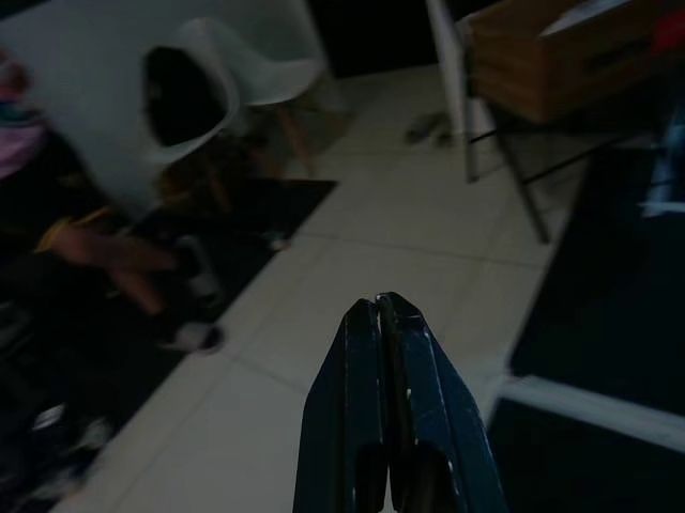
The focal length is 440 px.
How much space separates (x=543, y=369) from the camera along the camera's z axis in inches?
36.62

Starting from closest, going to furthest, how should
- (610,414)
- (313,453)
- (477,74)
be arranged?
(313,453) → (610,414) → (477,74)

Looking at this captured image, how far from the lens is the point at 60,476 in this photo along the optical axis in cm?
111.8

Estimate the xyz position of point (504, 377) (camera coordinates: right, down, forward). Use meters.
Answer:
(0.336, 0.265, 0.949)

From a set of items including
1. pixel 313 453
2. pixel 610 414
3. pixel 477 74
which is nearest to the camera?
pixel 313 453

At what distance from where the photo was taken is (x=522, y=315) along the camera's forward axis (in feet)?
3.445

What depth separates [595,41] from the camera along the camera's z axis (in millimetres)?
846

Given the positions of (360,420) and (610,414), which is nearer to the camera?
(360,420)

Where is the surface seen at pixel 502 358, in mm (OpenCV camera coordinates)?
(345, 233, 986)

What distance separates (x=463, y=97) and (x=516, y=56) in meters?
0.400

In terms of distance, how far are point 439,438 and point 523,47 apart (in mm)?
977

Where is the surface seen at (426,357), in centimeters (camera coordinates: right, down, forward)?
(1.4, 1.8, 7.6)

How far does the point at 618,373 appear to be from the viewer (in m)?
0.875

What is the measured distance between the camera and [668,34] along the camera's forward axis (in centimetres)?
88.0

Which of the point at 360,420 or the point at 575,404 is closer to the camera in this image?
the point at 360,420

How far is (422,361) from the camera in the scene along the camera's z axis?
0.076 meters

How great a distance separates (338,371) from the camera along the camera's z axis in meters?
0.076

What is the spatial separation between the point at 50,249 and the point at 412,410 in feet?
4.000

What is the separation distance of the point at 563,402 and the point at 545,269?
36.9cm

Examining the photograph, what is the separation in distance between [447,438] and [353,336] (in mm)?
25

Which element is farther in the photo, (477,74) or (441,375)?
(477,74)

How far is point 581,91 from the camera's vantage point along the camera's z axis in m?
0.897

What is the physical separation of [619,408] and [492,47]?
2.558 feet
